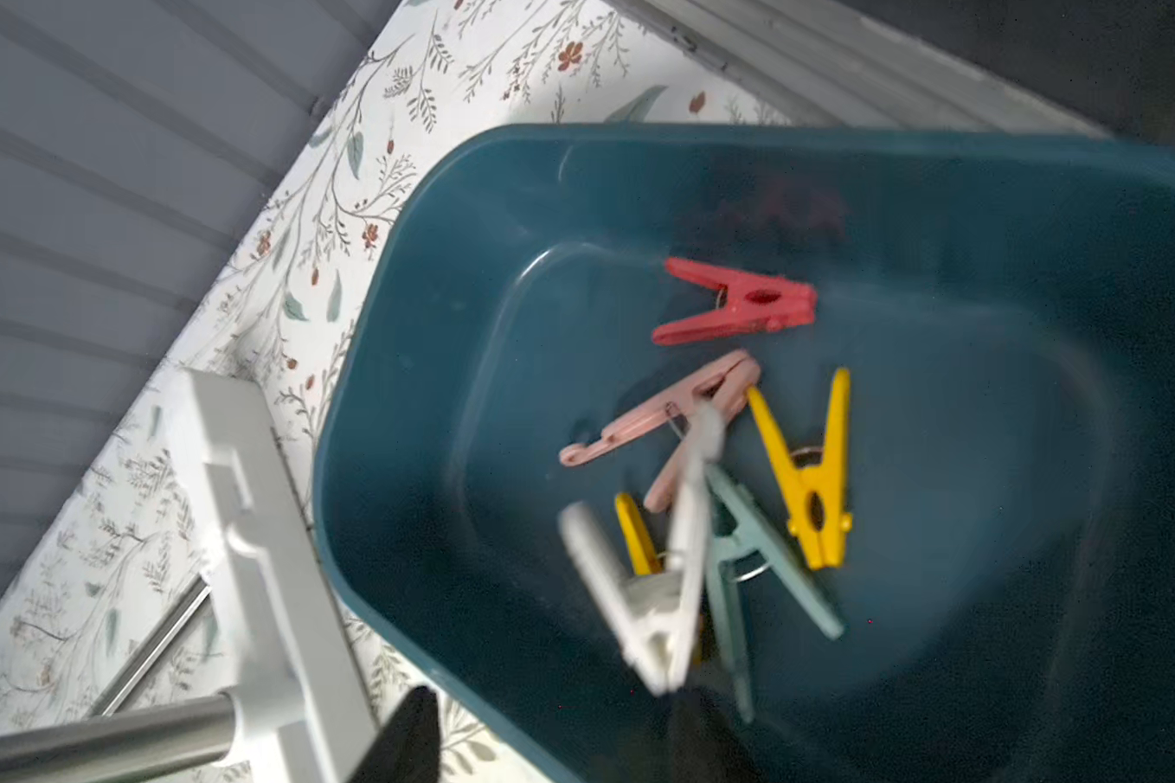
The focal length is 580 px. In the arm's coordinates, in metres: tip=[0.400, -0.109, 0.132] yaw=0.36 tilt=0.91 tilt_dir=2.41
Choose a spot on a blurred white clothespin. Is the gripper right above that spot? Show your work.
Blurred white clothespin: at (656, 593)
Spot straight below the gripper: (735, 667)
Error right in the picture ≈ -0.013 m
Error up in the picture ≈ 0.019 m
Picture right, in the arm's axes = (cos(yaw), sin(yaw)) = (cos(0.36), sin(0.36)) = (0.936, 0.352)
Picture up, in the arm's axes = (-sin(yaw), cos(yaw)) = (-0.352, 0.936)
Move = error right × picture right + error up × picture up = -0.013 × (0.936, 0.352) + 0.019 × (-0.352, 0.936) = (-0.019, 0.013) m
Goal = tip + move = (0.400, -0.109) + (-0.019, 0.013) = (0.381, -0.096) m
Distance to move = √((-0.019)² + 0.013²) = 0.023 m
Lined up (within 0.02 m)? 0.023 ≥ 0.02, so no
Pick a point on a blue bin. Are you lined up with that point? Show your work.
Blue bin: at (387, 330)
Spot straight below the gripper: (735, 667)
Error right in the picture ≈ -0.114 m
Error up in the picture ≈ 0.110 m
Picture right, in the arm's axes = (cos(yaw), sin(yaw)) = (cos(0.36), sin(0.36)) = (0.936, 0.352)
Picture up, in the arm's axes = (-sin(yaw), cos(yaw)) = (-0.352, 0.936)
Move = error right × picture right + error up × picture up = -0.114 × (0.936, 0.352) + 0.110 × (-0.352, 0.936) = (-0.145, 0.063) m
Goal = tip + move = (0.400, -0.109) + (-0.145, 0.063) = (0.255, -0.046) m
Distance to move = √((-0.145)² + 0.063²) = 0.158 m
Lined up (within 0.02 m)? 0.158 ≥ 0.02, so no
